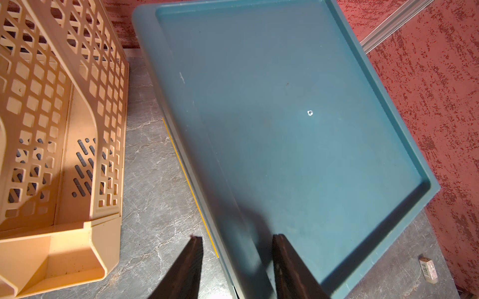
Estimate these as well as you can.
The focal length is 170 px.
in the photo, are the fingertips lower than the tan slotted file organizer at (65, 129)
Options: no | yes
yes

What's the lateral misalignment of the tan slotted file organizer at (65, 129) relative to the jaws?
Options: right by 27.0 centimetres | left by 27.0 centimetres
left by 27.0 centimetres

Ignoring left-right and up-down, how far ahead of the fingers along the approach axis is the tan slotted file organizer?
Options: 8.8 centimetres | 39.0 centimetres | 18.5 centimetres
18.5 centimetres

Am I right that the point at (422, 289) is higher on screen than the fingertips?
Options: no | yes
no

